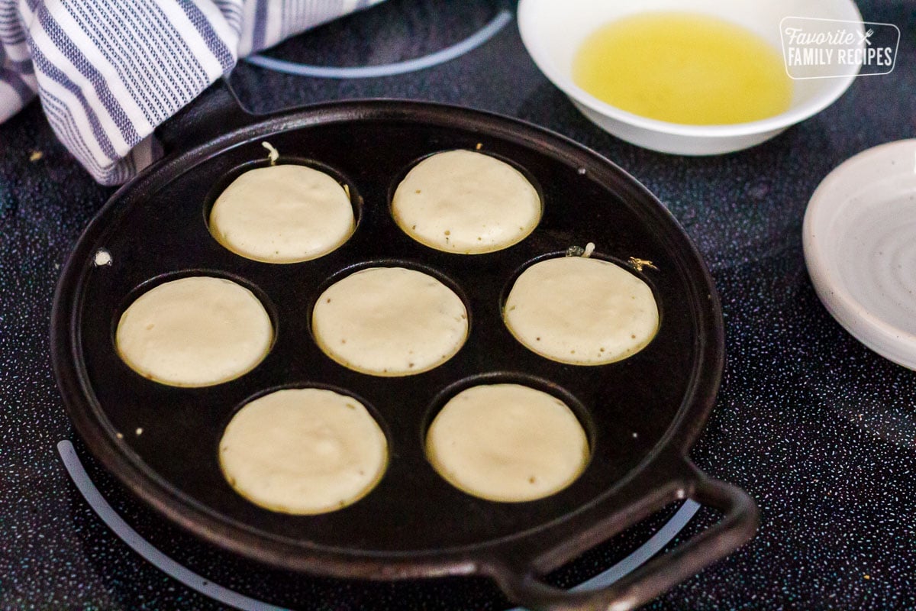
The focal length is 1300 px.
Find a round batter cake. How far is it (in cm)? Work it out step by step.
Location: (303, 450)
Edge pixels: (219, 453), (385, 450)
Span in the image = √((385 - 219)² + (453 - 450)²) = 166 px
Physical span ≈ 5.5 cm
Distance from the camera = focal length · physical span / span in the image = 1300 · 5.5 / 166 = 43.1 cm
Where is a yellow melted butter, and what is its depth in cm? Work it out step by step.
Location: (684, 69)
Edge pixels: (576, 56), (791, 83)
Span in the image = √((791 - 576)² + (83 - 56)²) = 217 px
Physical span ≈ 9.7 cm
Distance from the camera = focal length · physical span / span in the image = 1300 · 9.7 / 217 = 58.1 cm
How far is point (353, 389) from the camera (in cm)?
44.2
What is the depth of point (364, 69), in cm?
61.7
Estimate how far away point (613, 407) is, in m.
0.44
